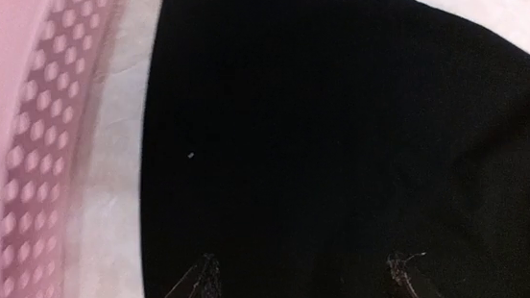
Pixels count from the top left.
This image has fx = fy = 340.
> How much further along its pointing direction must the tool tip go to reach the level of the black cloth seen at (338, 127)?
119 mm
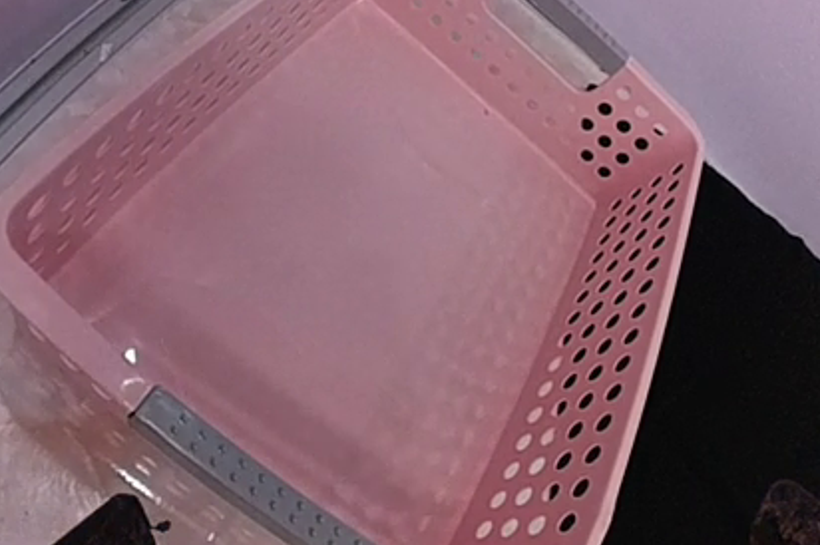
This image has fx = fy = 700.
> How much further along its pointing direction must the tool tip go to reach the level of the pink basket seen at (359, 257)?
207 mm
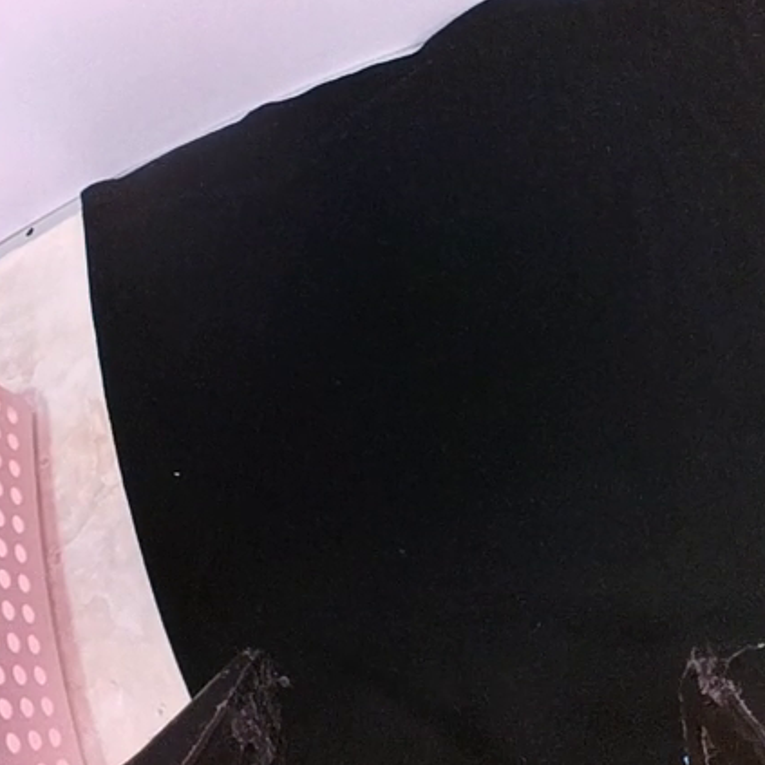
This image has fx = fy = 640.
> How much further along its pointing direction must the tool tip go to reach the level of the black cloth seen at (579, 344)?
201 mm
